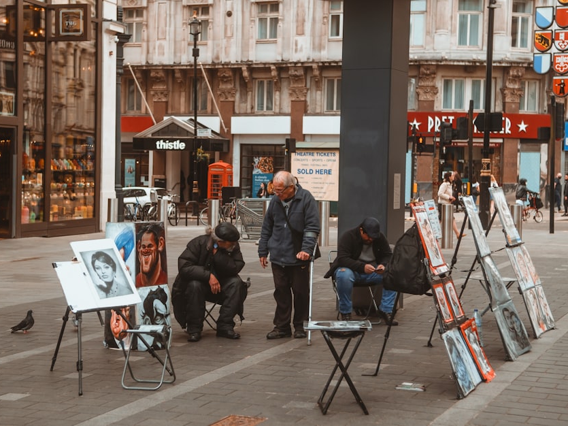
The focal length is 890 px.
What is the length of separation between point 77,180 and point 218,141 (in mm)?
16645

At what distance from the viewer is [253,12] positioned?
1643 inches

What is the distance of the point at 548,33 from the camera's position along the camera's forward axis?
2778 cm

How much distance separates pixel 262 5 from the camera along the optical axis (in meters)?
41.8

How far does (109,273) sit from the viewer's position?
743 cm

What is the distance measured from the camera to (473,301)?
12046 mm

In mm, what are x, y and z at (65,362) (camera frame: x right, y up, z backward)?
(-1968, -1346, -8017)

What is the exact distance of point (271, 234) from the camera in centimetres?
964

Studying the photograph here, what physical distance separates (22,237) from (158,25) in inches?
953

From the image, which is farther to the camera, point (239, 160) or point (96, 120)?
point (239, 160)

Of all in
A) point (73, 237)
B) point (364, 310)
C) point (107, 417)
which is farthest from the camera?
point (73, 237)

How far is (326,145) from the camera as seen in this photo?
28314 mm

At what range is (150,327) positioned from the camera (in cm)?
732

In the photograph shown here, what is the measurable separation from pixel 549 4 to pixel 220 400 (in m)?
38.6

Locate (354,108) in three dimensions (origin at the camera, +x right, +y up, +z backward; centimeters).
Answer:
(88, 130, -1113)

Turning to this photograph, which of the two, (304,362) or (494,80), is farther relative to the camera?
(494,80)

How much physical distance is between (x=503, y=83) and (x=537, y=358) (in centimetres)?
3422

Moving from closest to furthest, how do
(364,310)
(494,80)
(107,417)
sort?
(107,417)
(364,310)
(494,80)

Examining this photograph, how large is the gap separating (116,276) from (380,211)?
432 centimetres

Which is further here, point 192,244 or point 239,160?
point 239,160

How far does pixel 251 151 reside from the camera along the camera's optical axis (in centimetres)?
4291

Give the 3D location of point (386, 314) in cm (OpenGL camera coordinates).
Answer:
(116, -115, -1010)

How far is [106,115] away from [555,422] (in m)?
19.6
